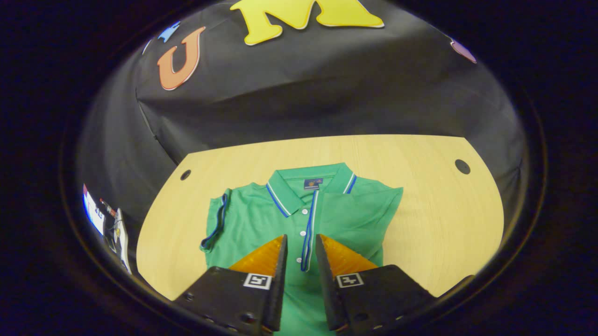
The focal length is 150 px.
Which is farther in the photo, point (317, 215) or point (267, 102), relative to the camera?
point (267, 102)

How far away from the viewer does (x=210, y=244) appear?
0.717ft

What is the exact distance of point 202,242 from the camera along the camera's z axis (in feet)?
0.643

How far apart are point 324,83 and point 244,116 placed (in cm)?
28.5

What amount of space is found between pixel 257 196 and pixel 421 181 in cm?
34.5

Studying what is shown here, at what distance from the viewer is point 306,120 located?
0.423 meters

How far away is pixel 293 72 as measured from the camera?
0.971 ft

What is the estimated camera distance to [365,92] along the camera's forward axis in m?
0.305

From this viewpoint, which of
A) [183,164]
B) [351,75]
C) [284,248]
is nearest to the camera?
[284,248]

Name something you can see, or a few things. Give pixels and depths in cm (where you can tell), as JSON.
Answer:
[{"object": "wooden table", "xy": [434, 210]}, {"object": "green polo shirt", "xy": [261, 219], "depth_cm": 24.3}, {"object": "blue-edged sleeve cuff", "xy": [215, 223], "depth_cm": 25.6}]

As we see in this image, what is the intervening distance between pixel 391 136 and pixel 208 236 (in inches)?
21.02

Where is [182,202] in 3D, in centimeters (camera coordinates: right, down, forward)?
(-34.1, 10.1, 32.4)

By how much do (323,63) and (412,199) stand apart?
387 millimetres

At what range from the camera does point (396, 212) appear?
21.1cm

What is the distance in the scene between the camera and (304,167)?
1.070 ft

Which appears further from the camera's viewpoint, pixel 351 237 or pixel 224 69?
pixel 224 69

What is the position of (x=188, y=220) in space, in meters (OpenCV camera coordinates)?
(-0.276, 0.136, 0.274)

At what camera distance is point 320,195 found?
0.259 meters
